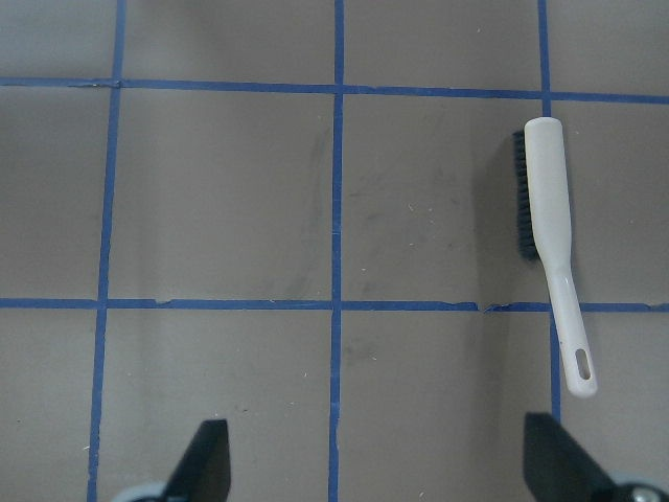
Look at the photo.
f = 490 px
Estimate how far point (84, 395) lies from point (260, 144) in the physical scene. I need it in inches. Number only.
12.5
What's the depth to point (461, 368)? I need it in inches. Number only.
20.3
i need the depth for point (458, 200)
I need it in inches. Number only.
20.9
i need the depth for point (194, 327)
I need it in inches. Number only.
19.9
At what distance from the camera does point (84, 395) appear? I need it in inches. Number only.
19.5
